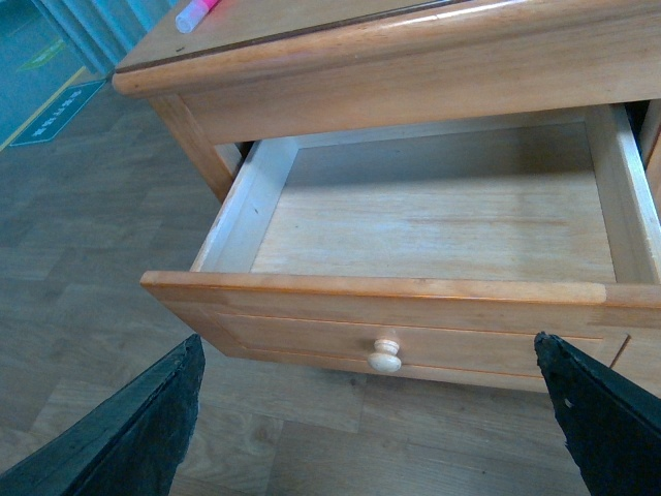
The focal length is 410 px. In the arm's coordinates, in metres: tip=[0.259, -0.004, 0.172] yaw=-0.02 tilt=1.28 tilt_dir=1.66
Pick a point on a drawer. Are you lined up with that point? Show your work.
Drawer: pixel (310, 300)
Going straight down, the gripper lands: below the image
Offset right in the image ≈ -0.062 m
Offset up in the image ≈ 0.110 m
Image right, in the arm's axes = (cos(yaw), sin(yaw)) = (cos(-0.02), sin(-0.02)) = (1.000, -0.020)
Image up, in the arm's axes = (-sin(yaw), cos(yaw)) = (0.020, 1.000)
Move = offset right * image right + offset up * image up = -0.062 * (1.000, -0.020) + 0.110 * (0.020, 1.000) = (-0.060, 0.111) m
Goal = tip + move = (0.259, -0.004) + (-0.060, 0.111) = (0.199, 0.107) m
Distance to move = sqrt((-0.060)^2 + 0.111^2) = 0.126 m
Lined up (within 0.02 m)? 0.126 >= 0.02, so no
